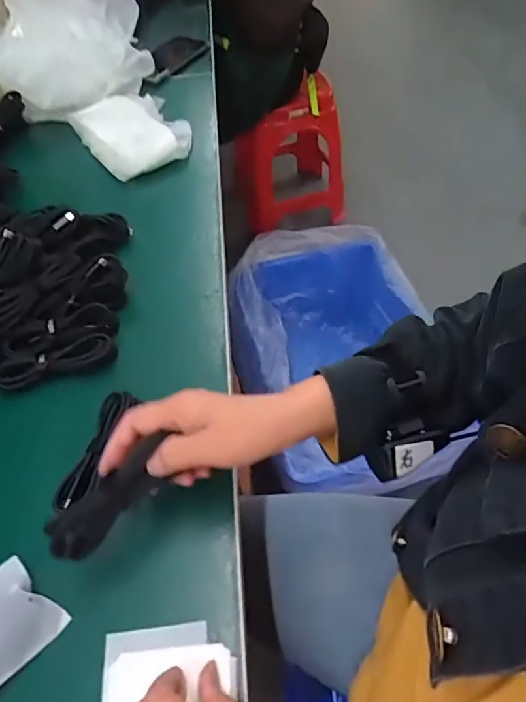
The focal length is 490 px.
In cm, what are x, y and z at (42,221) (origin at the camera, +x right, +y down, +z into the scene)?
(-26.3, -15.5, 58.2)

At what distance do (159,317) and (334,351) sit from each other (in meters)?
0.845

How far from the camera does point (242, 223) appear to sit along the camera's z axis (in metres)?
1.982

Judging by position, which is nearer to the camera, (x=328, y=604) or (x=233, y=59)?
(x=328, y=604)

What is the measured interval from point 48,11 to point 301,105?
2.515 feet

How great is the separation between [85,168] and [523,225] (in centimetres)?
146.4

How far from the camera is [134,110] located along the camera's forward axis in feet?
2.263

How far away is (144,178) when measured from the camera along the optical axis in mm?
647

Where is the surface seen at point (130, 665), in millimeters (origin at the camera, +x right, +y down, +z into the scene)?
(-87, 207, 326)

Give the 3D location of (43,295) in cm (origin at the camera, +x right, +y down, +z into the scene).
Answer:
(-22.3, -5.7, 49.8)

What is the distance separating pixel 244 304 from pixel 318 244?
27.0cm

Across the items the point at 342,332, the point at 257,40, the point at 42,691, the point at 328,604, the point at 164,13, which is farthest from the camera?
the point at 342,332

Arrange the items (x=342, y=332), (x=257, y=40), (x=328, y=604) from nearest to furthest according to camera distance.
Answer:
(x=328, y=604) → (x=257, y=40) → (x=342, y=332)

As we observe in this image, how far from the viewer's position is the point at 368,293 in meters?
1.322

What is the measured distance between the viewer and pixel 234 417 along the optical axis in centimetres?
33.5

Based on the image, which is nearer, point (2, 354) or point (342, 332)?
point (2, 354)

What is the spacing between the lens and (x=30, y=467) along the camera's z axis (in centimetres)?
50.1

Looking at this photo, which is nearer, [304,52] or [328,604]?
[328,604]

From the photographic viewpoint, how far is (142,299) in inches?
23.72

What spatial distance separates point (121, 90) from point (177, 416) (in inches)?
23.57

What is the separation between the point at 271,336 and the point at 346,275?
0.926 feet

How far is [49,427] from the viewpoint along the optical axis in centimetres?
51.1

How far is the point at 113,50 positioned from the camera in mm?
729
